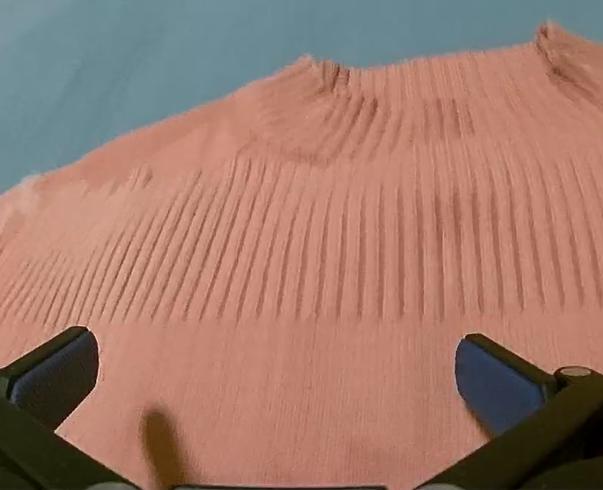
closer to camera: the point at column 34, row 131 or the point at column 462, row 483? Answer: The point at column 462, row 483.
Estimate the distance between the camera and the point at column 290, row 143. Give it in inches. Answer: 10 in.
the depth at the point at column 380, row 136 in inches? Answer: 10 in.
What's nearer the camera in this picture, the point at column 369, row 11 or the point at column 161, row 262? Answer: The point at column 161, row 262.
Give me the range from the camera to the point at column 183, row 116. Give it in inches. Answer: 12 in.
